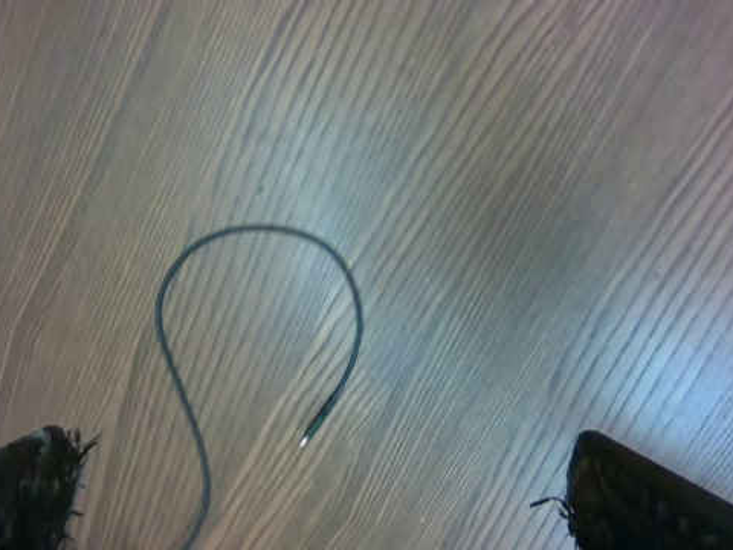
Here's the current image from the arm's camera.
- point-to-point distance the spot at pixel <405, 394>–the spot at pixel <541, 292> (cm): 12.2
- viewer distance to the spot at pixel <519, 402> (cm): 36.7
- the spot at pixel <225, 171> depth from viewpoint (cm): 35.9
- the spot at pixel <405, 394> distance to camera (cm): 37.3
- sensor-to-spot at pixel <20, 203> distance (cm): 37.5
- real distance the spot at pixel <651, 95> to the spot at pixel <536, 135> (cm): 7.3
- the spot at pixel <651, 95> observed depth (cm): 33.0
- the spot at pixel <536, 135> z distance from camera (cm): 33.9
